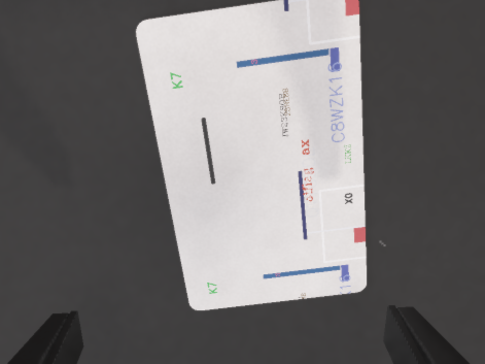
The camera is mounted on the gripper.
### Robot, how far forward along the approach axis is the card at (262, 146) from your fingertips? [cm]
Close to 3.5cm.

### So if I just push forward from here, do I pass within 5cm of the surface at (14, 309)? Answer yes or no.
No

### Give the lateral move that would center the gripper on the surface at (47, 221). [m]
For the surface at (47, 221): 0.052m to the left.

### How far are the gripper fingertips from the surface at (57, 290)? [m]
Roughly 0.065m.

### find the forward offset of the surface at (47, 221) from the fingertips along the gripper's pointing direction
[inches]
1.4in or so.

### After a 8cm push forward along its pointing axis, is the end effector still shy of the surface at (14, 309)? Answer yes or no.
No

